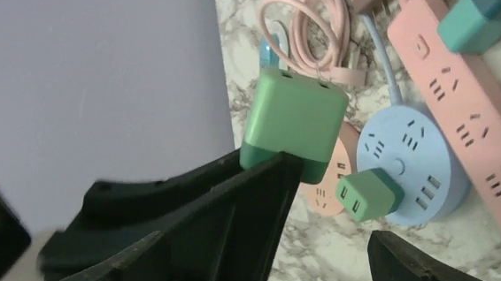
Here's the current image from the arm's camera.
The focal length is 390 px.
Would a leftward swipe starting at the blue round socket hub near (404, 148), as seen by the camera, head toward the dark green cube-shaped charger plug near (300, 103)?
yes
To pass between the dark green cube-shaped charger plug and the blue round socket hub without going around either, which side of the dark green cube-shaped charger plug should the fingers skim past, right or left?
right
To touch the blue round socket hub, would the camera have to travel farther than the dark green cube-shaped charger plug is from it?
yes
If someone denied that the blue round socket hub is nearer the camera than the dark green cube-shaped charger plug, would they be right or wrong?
right
